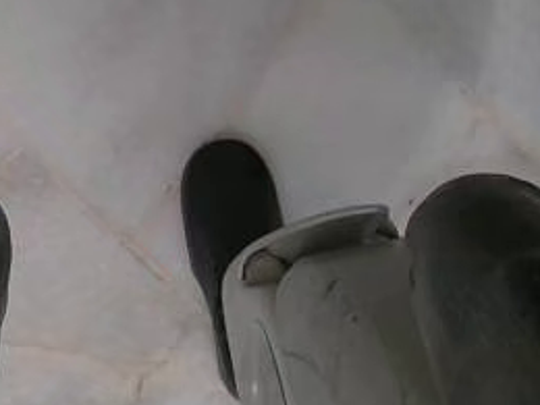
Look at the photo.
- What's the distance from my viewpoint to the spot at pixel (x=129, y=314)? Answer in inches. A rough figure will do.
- 24 in.
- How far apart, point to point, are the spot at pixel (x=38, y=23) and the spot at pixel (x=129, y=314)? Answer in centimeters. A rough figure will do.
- 22 cm.
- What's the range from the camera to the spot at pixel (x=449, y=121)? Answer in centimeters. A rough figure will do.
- 63 cm.
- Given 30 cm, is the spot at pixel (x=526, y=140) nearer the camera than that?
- No.
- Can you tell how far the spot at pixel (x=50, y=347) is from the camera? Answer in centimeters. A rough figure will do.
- 61 cm.
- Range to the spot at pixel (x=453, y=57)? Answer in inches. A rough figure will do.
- 24 in.
